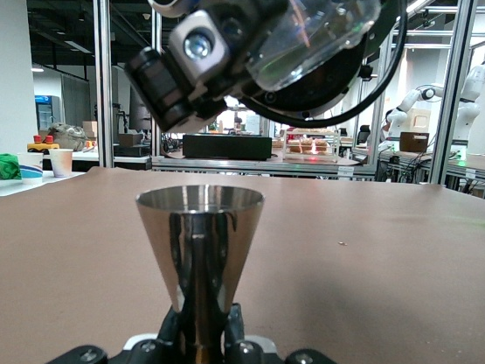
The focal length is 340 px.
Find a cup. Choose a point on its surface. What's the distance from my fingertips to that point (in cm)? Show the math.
Where the fingertips would meet: at (205, 334), depth ≈ 16.4 cm
Cup: at (30, 162), depth ≈ 97.0 cm
Forward = object depth - fingertip depth = 97.0 - 16.4 = 80.6 cm
Right of the fingertips ≈ -55.6 cm
Down from the fingertips ≈ -18.8 cm
Distance = sqrt(forward^2 + right^2 + down^2) = sqrt(80.6^2 + (-55.6)^2 + (-18.8)^2) = 99.7 cm
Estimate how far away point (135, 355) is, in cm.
11.3
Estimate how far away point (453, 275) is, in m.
0.41
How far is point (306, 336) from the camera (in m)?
0.27
